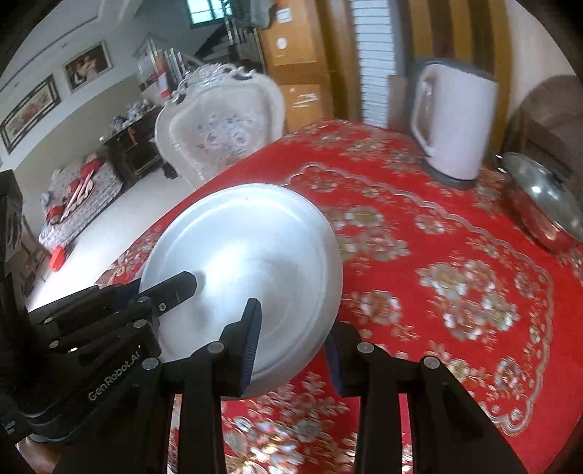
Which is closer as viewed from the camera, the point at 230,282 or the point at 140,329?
the point at 140,329

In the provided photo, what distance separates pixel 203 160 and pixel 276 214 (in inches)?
29.82

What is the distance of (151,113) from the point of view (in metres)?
2.324

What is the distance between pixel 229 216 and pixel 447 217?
0.340 meters

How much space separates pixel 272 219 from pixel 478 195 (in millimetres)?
437

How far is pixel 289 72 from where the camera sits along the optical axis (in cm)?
91.4

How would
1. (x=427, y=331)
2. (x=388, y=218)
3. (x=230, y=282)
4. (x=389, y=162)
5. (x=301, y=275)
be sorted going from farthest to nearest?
(x=389, y=162)
(x=388, y=218)
(x=427, y=331)
(x=230, y=282)
(x=301, y=275)

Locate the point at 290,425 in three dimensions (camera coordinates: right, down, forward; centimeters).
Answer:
(0.2, 17.7, 17.3)

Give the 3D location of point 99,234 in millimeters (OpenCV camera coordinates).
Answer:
(-2240, -147, 1952)

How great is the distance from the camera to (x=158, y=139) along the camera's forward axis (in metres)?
0.637

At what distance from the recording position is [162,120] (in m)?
0.610

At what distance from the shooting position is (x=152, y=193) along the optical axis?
7.293 feet

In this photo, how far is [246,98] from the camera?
67.8cm

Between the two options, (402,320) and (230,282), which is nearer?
(230,282)

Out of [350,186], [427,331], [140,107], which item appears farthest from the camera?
[140,107]

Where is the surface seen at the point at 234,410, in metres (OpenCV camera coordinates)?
(-0.059, 0.173, 0.189)

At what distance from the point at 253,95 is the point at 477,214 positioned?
777 mm

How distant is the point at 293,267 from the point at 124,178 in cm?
339.0

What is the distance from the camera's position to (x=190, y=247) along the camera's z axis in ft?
0.541

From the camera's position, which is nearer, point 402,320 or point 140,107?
point 402,320

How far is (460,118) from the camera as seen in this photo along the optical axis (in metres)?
0.255

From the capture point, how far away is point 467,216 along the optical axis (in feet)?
0.978
